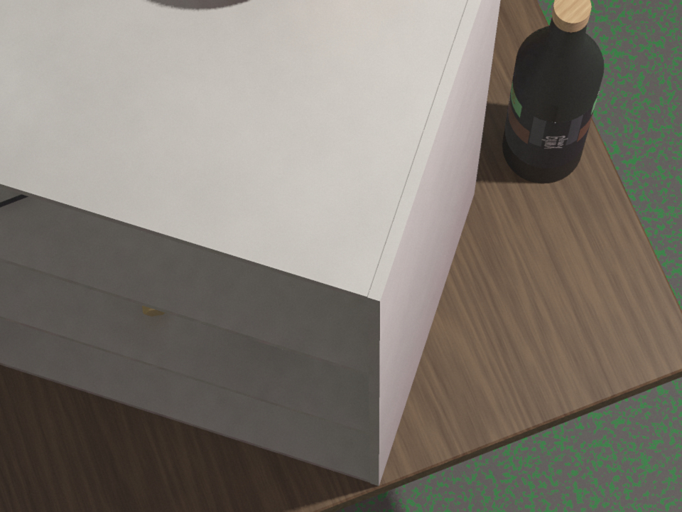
Is the spot at [351, 92] less than 0.7 m from the camera? no
The bottle located at [553, 96] vs the spot at [423, 198], which is nearer the lens? spot at [423, 198]
From where this photo was taken, how far away is the spot at [484, 468] (m)? 2.42
i need the depth for the spot at [141, 403]
(Unit: m) 1.77
What distance is there between the spot at [406, 139] and the bottle located at [553, 96] (m)? 0.42
Okay, the spot at [168, 356] versus the spot at [406, 139]: which one's closer to the camera? spot at [406, 139]
